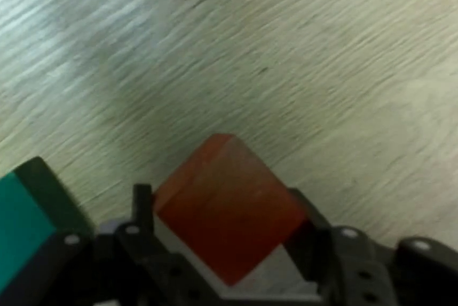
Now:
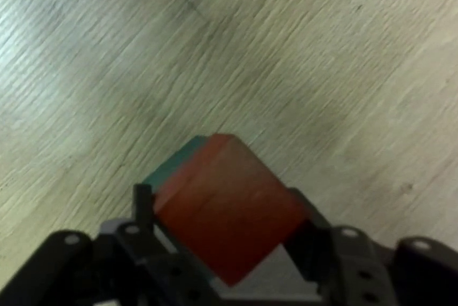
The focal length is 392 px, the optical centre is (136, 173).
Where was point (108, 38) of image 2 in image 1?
out of view
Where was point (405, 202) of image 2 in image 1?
hidden
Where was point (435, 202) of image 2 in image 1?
out of view
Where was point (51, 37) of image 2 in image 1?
out of view
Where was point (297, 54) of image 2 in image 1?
[177, 105]
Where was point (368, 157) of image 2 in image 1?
hidden
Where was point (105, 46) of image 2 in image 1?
out of view
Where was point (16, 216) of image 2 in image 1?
out of view
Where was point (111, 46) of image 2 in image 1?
out of view
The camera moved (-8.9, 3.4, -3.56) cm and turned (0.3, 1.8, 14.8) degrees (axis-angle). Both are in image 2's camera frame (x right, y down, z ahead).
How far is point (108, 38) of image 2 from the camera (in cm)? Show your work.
Match in image 1: out of view, so can't triangulate
Depth ≈ 21.7 cm
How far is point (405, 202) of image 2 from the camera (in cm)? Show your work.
Match in image 1: hidden, so can't triangulate
Depth ≈ 24.9 cm
